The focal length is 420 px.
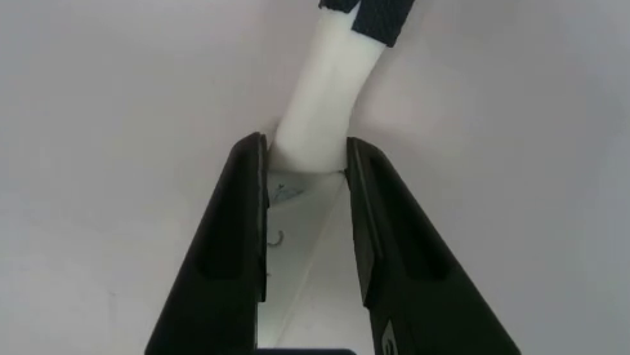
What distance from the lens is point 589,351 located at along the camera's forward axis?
7.14 inches

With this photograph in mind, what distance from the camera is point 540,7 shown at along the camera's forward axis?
0.499 feet

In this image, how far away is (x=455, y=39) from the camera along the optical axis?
152mm

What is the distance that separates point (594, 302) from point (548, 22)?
0.11 m

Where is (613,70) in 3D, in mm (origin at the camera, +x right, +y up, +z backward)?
(106, 39, -160)

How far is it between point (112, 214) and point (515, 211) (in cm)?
15.0

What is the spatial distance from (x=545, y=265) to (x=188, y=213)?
13.7 centimetres

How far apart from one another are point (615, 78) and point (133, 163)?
17.7 cm

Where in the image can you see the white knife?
[322, 111]

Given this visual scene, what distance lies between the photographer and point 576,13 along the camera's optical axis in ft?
0.50

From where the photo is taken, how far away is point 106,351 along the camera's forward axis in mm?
164

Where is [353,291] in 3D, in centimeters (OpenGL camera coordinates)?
(1.3, -4.0, -15.3)

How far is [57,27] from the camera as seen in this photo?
138 mm

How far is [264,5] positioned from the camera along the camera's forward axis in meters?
0.14

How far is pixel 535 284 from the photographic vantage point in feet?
0.56
